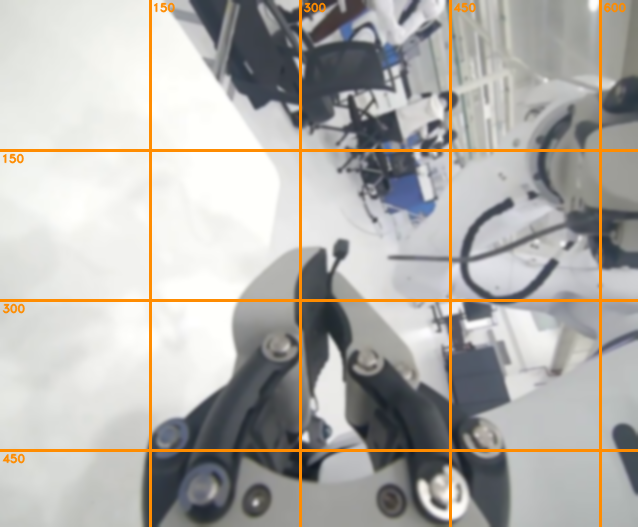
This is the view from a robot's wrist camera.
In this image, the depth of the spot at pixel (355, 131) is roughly 403.0cm.
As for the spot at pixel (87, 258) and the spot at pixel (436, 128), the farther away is the spot at pixel (436, 128).
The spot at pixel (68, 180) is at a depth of 26.3cm.
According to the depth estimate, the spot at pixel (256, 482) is 6.2cm from the camera.
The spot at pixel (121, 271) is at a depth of 28.4cm.
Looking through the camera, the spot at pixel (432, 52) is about 540.2cm away.
